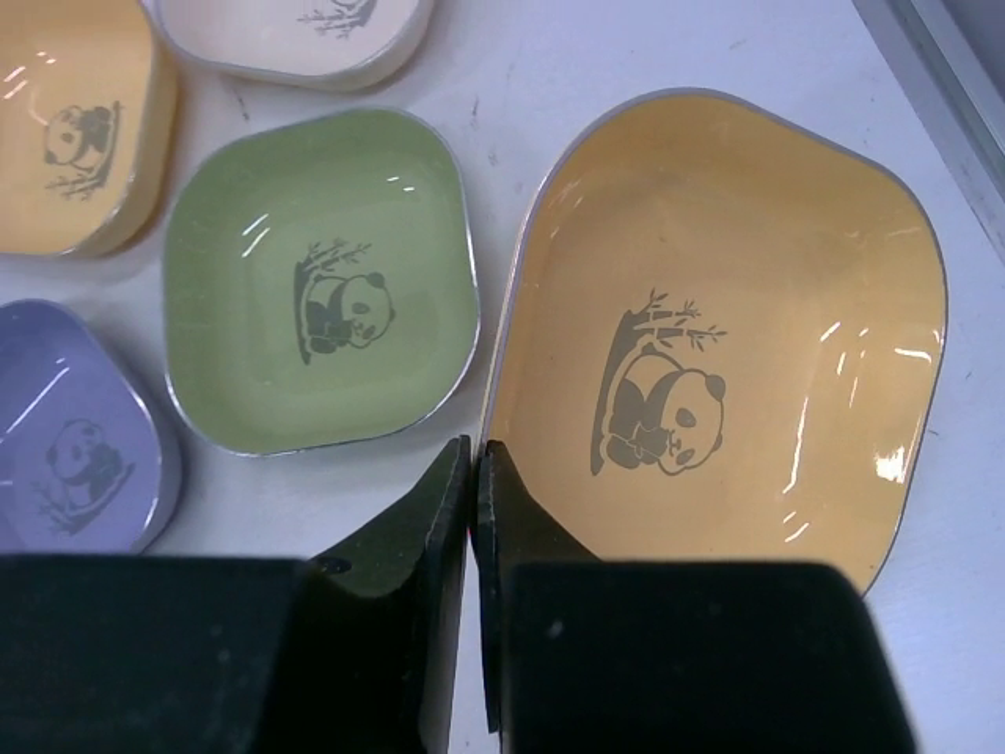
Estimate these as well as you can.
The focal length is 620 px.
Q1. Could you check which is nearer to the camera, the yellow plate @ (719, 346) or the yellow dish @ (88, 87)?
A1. the yellow plate

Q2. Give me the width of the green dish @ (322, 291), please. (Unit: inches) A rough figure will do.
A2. about 5 in

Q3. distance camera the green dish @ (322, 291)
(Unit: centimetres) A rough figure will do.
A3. about 29 cm

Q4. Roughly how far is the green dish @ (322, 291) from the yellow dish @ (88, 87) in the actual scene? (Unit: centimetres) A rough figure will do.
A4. about 19 cm

